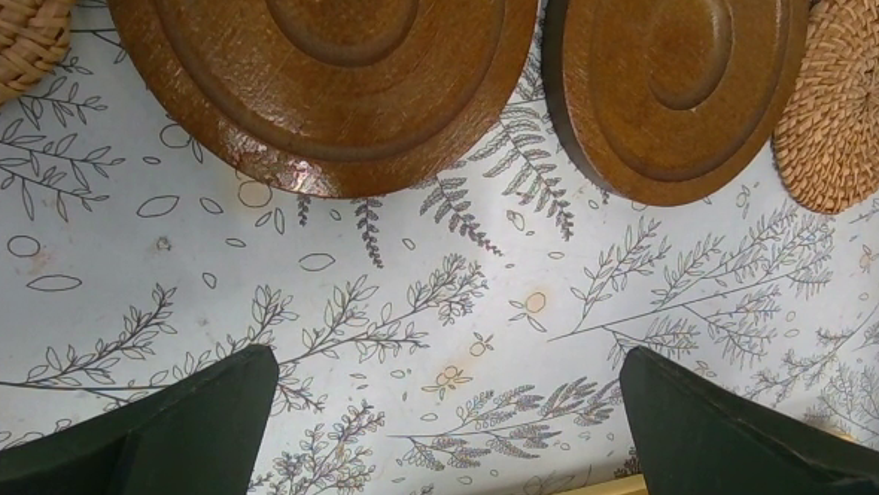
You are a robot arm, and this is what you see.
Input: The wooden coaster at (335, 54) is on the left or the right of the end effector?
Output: left
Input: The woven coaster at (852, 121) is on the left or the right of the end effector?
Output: right
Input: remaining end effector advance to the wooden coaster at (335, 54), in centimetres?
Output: 6.0 centimetres
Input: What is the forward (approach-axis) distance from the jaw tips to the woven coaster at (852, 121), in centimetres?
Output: 13.3 centimetres
